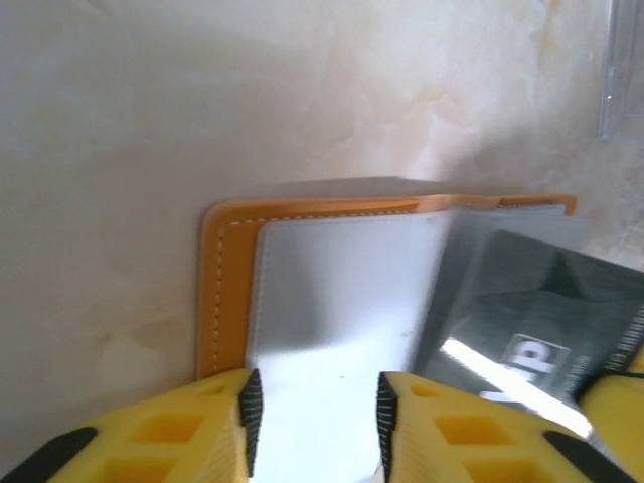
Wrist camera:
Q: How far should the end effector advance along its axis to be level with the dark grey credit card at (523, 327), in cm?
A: 2.3 centimeters
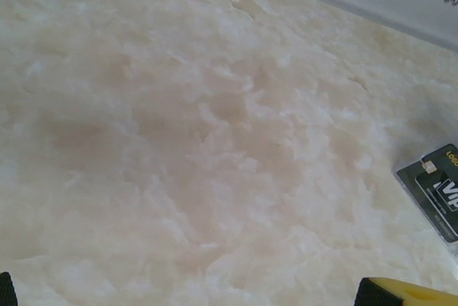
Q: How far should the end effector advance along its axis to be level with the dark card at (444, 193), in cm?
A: 22.7 centimeters
